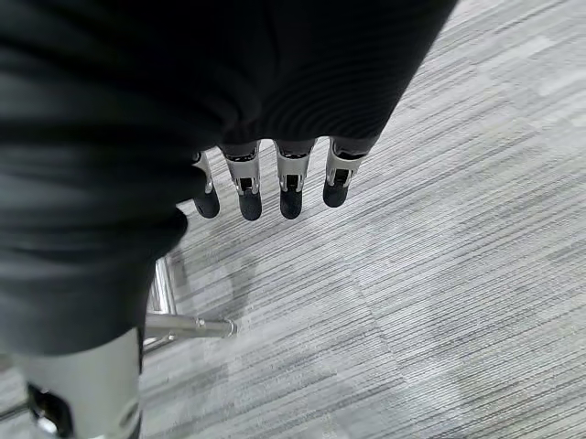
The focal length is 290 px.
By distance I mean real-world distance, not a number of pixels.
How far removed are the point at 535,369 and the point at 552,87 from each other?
21.02 inches

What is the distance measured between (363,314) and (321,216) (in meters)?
0.235

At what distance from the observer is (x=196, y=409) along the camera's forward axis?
70.8 centimetres

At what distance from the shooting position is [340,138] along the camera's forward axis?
0.089 m

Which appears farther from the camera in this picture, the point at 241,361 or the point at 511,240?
the point at 241,361

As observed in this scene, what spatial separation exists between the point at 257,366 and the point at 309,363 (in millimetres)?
126

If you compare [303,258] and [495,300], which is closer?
[495,300]

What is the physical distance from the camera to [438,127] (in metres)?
0.620

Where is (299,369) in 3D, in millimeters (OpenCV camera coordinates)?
(45, 299, 634)

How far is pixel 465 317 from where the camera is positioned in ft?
1.775

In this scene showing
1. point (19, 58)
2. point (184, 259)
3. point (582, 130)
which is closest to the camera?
point (19, 58)

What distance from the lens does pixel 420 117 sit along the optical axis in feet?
2.087

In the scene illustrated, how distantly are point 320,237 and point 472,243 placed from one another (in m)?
0.298

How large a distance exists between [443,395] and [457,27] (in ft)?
2.533

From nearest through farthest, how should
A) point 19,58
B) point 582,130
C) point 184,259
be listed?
point 19,58, point 582,130, point 184,259

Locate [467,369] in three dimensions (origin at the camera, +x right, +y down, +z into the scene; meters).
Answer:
(0.341, 0.247, 0.525)

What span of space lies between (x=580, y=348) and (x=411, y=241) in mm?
314

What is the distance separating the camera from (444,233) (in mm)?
580

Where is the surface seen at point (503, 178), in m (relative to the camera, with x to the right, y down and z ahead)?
(0.433, -0.107, 0.561)

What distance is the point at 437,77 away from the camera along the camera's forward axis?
0.639 m

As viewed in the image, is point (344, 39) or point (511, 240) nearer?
point (344, 39)

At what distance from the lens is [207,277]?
769 mm

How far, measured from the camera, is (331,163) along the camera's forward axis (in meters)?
0.144
